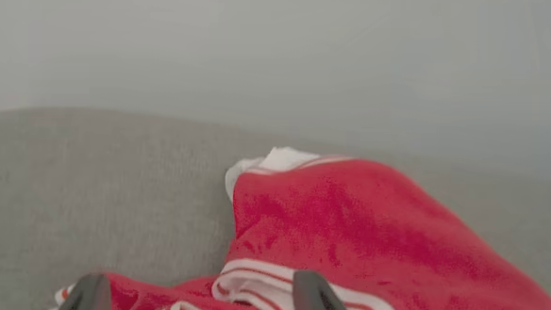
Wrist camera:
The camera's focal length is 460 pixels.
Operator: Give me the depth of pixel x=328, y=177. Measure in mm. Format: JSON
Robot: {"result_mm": 271}
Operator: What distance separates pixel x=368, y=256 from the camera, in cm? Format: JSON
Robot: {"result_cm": 24.3}
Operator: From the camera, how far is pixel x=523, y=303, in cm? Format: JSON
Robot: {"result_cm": 21.3}
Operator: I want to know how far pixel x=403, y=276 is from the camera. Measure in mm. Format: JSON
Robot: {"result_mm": 222}
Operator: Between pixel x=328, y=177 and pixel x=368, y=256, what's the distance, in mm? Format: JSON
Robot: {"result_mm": 51}
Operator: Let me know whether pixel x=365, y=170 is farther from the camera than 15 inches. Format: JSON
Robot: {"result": false}
